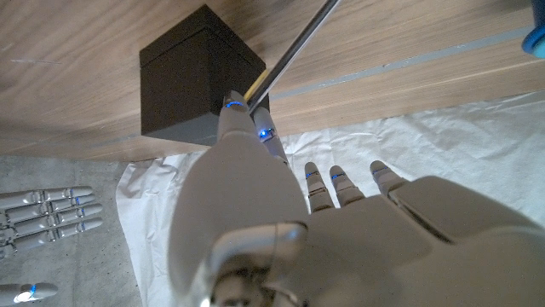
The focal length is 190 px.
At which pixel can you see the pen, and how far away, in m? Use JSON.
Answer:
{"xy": [294, 53], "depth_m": 0.129}

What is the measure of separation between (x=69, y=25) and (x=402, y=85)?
393 mm

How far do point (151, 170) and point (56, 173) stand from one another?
0.255 m

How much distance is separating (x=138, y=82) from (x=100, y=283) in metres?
0.809

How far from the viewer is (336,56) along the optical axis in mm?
212

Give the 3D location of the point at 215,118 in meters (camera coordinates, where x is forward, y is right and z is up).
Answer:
(0.143, -0.044, 0.031)

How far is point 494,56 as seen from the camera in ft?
0.789

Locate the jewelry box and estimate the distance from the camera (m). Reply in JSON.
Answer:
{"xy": [197, 78], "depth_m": 0.140}

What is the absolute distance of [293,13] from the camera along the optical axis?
0.151 metres

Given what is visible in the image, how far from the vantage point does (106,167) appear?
73.2cm

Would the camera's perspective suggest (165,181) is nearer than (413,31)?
No

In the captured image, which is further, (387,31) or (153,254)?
(153,254)

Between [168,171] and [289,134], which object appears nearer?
[289,134]

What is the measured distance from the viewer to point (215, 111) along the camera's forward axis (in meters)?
0.136

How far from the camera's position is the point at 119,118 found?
0.328 m

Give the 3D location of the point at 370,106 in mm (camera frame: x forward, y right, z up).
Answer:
(384, 198, 106)

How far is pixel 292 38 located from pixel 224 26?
0.064m

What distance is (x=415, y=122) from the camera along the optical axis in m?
0.450

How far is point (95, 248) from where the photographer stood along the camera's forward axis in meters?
0.678
